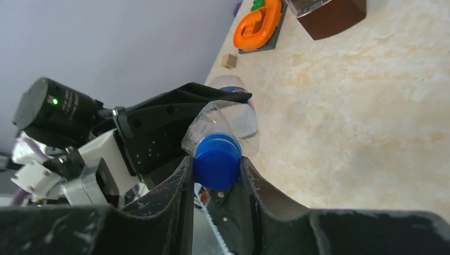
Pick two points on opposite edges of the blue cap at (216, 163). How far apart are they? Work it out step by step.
Real size ≈ 3.6 cm
Edges: (213, 189), (220, 133)
Apparent size = √((220 − 213)² + (189 − 133)²) = 56 px
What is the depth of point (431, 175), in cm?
25.3
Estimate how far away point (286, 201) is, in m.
0.079
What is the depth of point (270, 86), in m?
0.496
